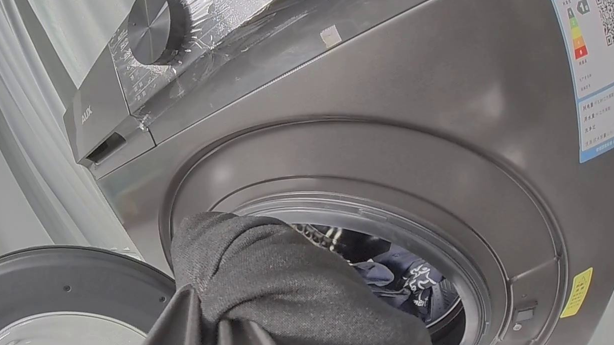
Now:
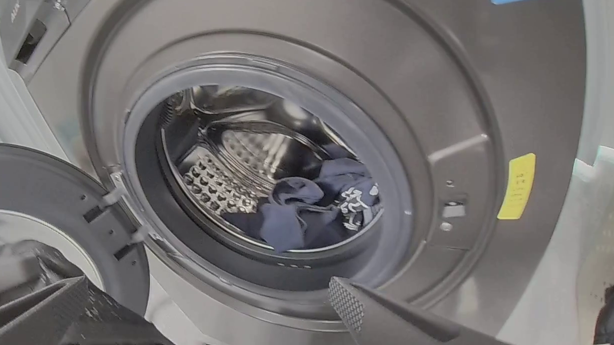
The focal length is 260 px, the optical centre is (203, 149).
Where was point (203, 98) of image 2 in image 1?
hidden
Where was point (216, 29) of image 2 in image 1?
[322, 175]
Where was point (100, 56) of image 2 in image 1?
[187, 177]
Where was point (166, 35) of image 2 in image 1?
[265, 172]
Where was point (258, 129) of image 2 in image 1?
hidden
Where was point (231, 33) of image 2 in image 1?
[337, 179]
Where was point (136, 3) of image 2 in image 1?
[234, 141]
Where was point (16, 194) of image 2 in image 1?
[97, 298]
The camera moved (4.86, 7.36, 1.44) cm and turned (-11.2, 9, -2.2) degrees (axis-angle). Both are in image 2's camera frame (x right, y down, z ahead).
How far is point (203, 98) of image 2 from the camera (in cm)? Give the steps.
Match in image 1: hidden, so can't triangulate
Depth by eye ≈ 59.8 cm
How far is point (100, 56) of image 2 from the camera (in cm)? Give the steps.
Match in image 1: (187, 177)
Lens distortion: too large to triangulate
Depth by eye ≈ 25.5 cm
